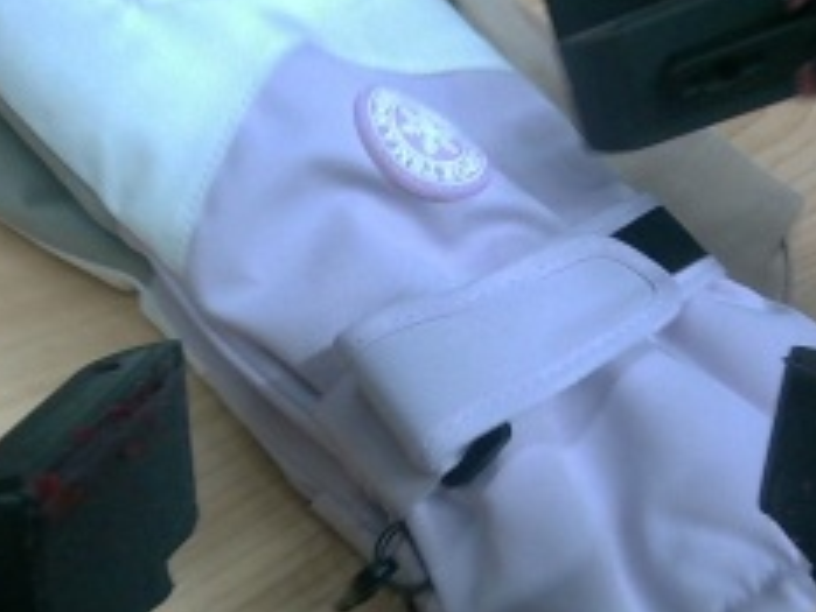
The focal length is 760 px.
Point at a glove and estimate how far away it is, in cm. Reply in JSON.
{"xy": [499, 379], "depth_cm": 12.7}
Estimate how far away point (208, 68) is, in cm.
15.1
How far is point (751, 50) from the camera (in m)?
0.131
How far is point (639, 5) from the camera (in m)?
0.189
